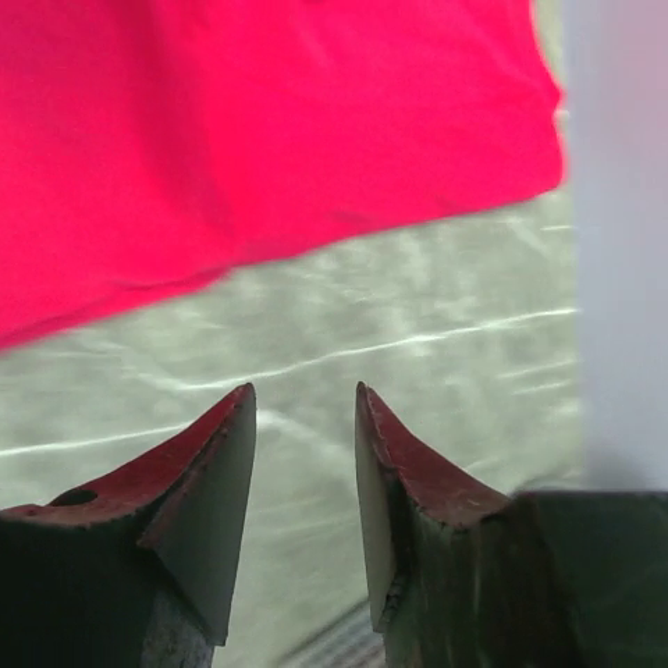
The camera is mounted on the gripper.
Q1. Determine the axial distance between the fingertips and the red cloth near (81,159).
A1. approximately 0.115 m

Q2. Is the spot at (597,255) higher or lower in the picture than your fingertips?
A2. higher

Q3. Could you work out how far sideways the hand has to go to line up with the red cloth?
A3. left 0.095 m

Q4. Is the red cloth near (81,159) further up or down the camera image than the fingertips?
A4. up

